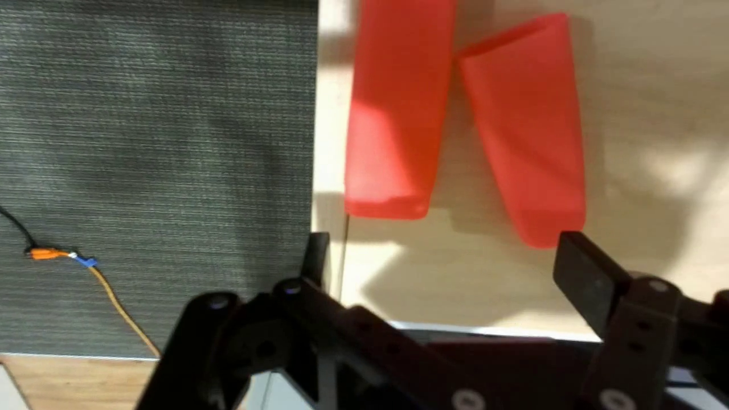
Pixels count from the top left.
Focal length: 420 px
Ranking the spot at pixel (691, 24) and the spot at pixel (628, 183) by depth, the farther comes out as the spot at pixel (628, 183).
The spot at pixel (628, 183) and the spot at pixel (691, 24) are 0.074 m apart.
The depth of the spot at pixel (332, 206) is 0.216 m.
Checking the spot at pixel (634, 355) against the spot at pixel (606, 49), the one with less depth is the spot at pixel (634, 355).
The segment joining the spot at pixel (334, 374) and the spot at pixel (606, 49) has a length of 0.171 m.
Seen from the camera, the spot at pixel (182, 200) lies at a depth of 1.026 m.
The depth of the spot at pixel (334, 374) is 0.098 m.
